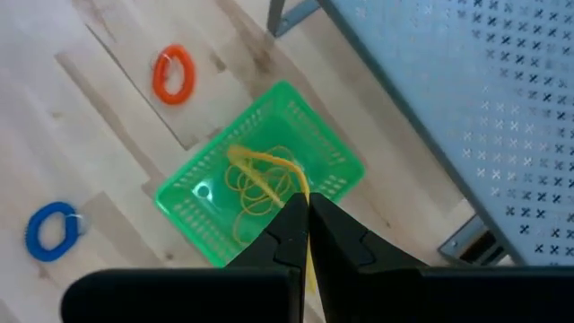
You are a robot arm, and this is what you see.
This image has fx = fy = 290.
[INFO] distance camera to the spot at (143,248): 30.2 cm
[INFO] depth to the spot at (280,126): 30.8 cm
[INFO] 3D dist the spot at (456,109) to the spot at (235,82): 21.3 cm
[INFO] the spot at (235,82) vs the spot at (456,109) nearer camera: the spot at (456,109)
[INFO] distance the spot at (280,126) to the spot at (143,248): 19.1 cm
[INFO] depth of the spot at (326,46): 32.8 cm
